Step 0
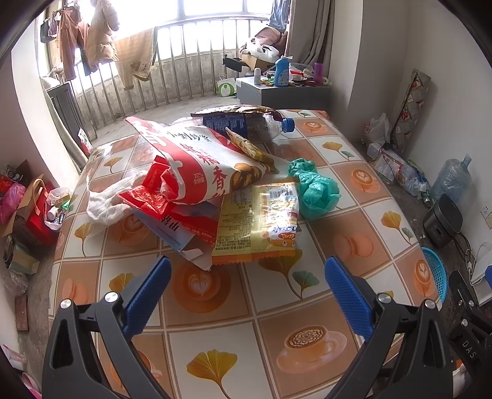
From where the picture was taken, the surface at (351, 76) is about 35.1 inches away.
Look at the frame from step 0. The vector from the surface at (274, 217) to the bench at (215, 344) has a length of 5.7 inches.
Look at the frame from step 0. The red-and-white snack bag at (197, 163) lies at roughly 6.3 inches from the camera.
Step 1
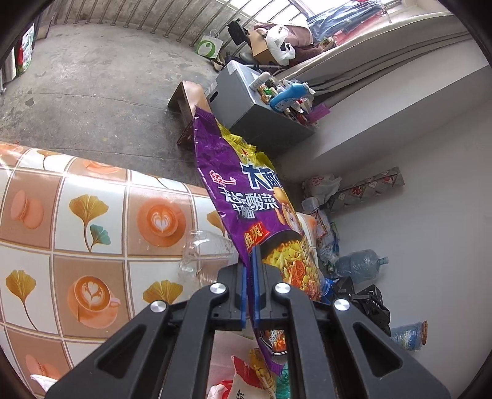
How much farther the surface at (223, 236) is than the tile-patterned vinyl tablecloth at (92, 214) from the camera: 4.5 inches.
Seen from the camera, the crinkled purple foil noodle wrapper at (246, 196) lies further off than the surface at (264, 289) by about 2.4 inches.
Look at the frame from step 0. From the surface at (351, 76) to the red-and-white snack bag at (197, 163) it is 52.5 inches.
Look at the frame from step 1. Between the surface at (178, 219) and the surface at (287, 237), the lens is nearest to the surface at (287, 237).
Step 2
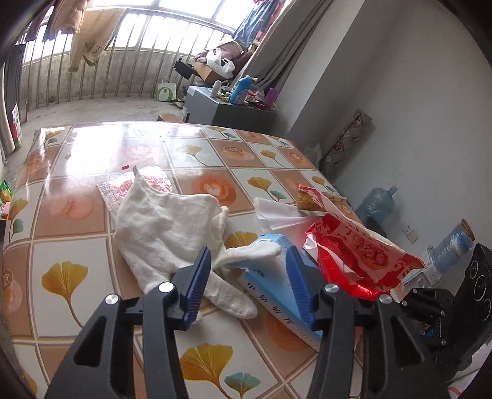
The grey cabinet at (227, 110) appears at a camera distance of 37.8 inches.
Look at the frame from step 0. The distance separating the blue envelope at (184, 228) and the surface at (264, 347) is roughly 6.0 inches.
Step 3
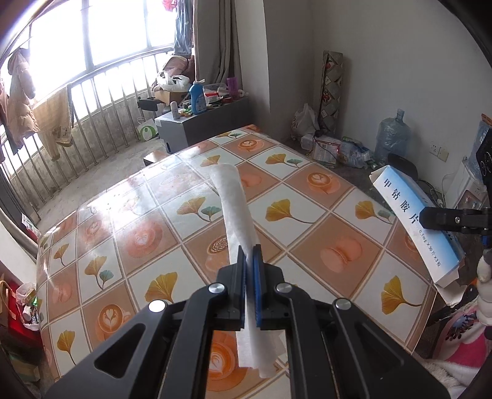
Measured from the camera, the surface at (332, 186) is 12.1 inches away.
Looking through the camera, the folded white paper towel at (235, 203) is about 5.4 inches away.
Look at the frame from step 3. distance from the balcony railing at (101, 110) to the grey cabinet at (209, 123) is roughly 59.9 inches
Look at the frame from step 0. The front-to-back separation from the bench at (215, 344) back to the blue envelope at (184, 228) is 2.1 inches.
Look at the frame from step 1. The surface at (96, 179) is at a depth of 7.6 inches.
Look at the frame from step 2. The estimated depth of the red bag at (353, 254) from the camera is 9.0 inches.
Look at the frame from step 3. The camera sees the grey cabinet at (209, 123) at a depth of 39.9 inches.
